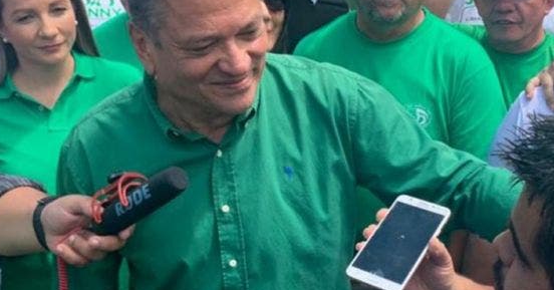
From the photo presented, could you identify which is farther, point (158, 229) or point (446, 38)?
point (446, 38)

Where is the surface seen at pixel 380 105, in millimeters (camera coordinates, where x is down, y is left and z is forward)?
(-108, -285, 1916)

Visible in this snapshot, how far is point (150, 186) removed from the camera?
1.48 metres

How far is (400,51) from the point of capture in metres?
2.85

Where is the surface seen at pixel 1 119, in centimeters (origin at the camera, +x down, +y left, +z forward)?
(-10, 106, 272)

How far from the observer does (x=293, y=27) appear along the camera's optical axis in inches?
158

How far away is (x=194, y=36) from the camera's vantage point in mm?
1676

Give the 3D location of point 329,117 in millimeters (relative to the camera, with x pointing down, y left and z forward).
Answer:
(-73, -141, 1876)

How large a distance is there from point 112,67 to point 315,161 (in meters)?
1.49

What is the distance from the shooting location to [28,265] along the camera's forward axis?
8.61ft

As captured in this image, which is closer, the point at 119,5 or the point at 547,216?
the point at 547,216

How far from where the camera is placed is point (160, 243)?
70.9 inches

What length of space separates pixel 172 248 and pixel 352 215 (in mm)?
533

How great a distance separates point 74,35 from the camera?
2999 millimetres

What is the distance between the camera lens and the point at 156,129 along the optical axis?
1.83 metres

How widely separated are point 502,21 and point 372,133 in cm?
152

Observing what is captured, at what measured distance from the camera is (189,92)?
69.6 inches

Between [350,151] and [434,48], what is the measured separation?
107 centimetres

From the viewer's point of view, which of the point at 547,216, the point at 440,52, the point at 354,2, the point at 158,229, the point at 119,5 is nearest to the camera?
the point at 547,216

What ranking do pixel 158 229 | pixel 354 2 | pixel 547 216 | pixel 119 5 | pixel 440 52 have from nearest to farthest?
1. pixel 547 216
2. pixel 158 229
3. pixel 440 52
4. pixel 354 2
5. pixel 119 5

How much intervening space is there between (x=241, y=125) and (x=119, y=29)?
211 cm

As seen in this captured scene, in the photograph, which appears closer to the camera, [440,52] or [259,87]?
[259,87]

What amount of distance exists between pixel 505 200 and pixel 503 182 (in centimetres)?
6
